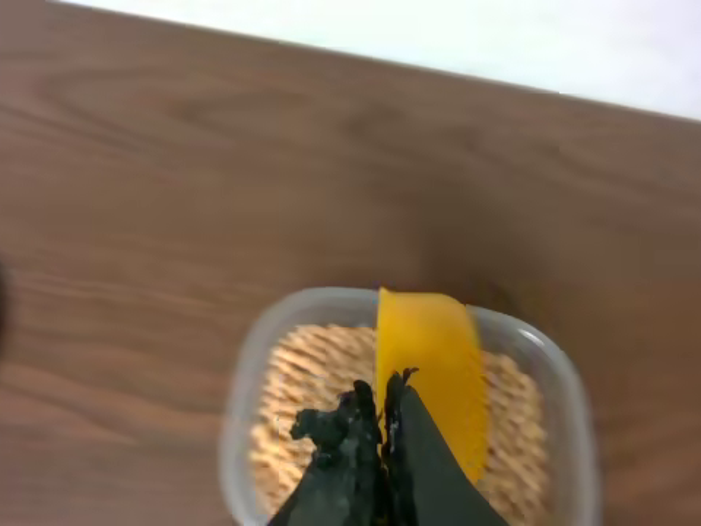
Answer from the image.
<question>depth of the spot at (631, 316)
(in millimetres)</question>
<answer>~332 mm</answer>
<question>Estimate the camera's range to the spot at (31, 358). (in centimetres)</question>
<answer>~27.2 cm</answer>
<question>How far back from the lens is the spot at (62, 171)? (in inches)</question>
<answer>~13.3 in</answer>
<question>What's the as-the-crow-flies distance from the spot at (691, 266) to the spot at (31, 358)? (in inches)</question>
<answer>~18.2 in</answer>
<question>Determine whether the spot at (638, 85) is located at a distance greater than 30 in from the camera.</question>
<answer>No</answer>
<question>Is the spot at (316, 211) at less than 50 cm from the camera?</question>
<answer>Yes</answer>
